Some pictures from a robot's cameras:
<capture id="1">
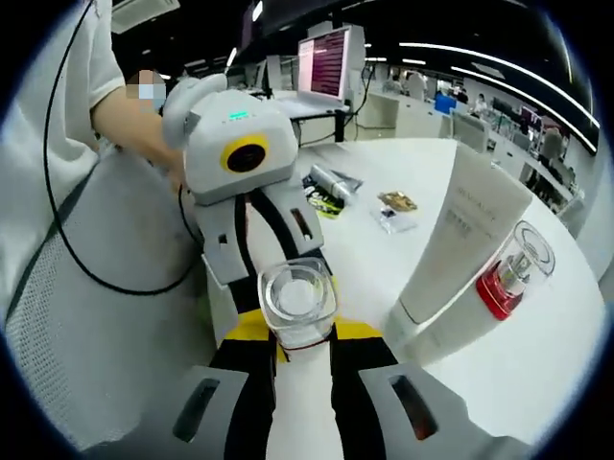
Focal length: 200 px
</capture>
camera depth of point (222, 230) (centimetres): 13.8
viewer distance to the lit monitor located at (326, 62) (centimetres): 44.4
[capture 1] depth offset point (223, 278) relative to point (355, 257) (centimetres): -14.4
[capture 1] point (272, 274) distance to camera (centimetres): 8.0
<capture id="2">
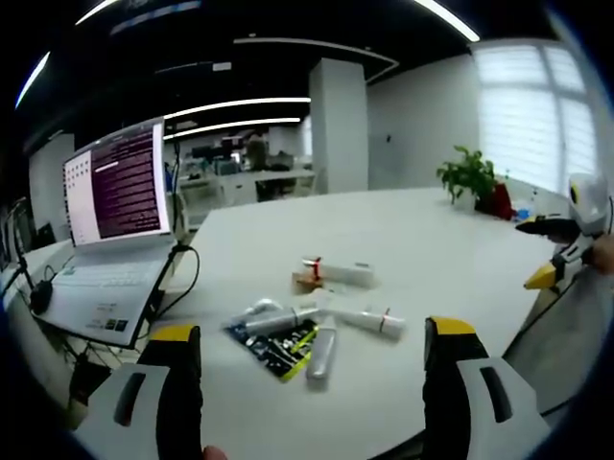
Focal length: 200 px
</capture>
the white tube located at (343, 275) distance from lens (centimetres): 42.4
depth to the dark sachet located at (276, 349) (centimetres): 26.7
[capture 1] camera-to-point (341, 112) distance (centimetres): 46.6
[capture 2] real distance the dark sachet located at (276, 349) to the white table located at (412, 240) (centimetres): 52.8
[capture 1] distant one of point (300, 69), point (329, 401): point (300, 69)
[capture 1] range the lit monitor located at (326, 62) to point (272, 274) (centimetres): 63.6
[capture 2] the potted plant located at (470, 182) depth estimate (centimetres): 78.1
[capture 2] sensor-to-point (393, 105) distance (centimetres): 294.7
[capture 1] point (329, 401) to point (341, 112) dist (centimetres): 58.1
